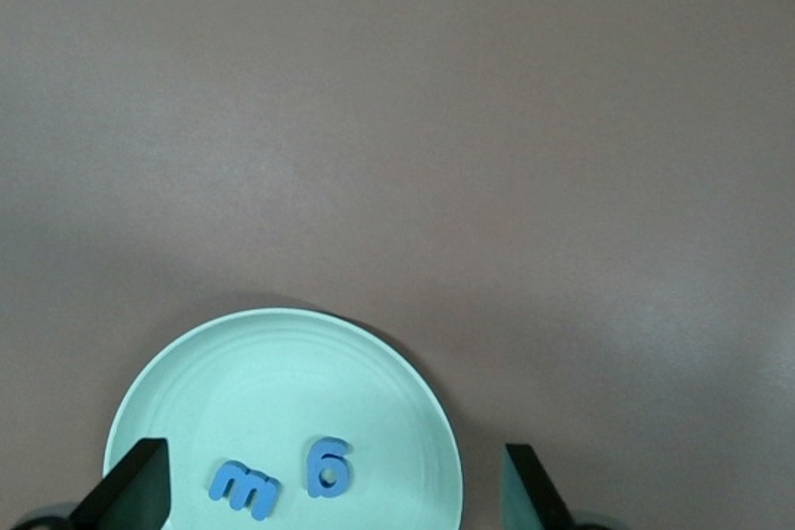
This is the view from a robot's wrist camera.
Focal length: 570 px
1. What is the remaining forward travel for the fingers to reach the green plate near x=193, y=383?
6.5 in
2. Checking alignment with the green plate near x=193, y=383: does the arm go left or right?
left
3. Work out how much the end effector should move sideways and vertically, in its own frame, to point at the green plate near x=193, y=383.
left by 3.7 in, down by 1.0 in
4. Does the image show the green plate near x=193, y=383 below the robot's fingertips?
no
